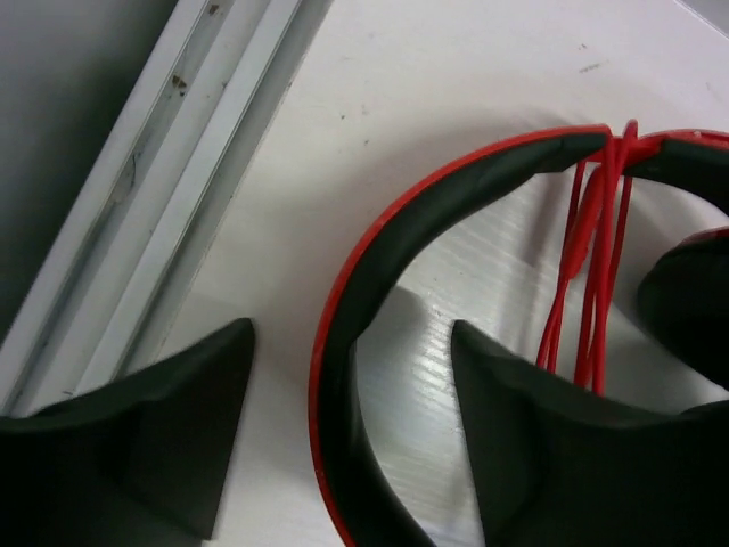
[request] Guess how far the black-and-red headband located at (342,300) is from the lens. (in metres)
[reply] 0.134m
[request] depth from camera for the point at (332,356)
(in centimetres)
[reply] 13.3cm
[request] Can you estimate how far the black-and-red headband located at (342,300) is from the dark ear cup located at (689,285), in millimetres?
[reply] 125mm
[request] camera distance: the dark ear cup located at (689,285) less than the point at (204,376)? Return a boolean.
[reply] false
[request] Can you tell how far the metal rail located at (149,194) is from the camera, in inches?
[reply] 5.9in
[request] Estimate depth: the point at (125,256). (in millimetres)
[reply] 149mm
